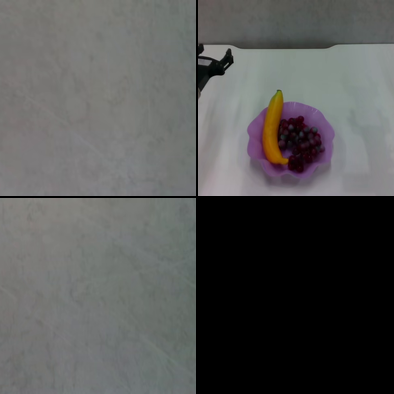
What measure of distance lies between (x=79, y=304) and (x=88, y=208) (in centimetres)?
21.1

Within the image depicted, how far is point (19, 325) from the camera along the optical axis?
20.50 inches

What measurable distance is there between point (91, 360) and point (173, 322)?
0.606 ft

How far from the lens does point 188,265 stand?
52.1cm

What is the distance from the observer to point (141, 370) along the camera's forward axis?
0.504 m

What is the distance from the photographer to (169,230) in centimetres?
53.0

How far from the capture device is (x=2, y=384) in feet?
1.668

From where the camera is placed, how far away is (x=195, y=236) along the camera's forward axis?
52.8cm

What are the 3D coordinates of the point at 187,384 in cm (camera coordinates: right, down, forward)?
(17.9, 17.9, 50.0)

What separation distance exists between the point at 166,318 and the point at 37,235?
0.327m

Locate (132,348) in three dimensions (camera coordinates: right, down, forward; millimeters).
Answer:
(70, 107, 509)

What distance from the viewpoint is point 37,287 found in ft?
1.729

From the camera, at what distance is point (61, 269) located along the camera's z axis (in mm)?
529

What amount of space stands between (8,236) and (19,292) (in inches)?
4.98

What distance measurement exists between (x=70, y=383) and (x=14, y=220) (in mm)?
368

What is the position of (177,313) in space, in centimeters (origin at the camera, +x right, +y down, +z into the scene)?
(16.5, 3.7, 51.3)

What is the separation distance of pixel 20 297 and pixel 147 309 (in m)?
0.268

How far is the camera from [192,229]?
0.530m
